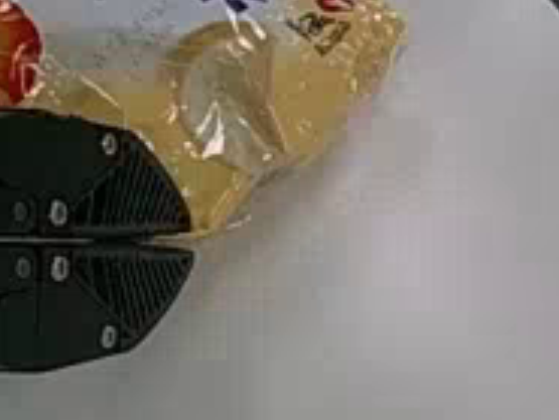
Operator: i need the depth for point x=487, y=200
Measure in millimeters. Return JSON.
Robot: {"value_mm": 300}
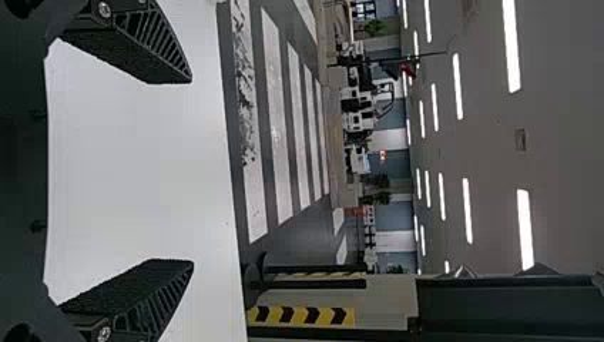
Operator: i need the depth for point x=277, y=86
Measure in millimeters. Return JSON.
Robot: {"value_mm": 3451}
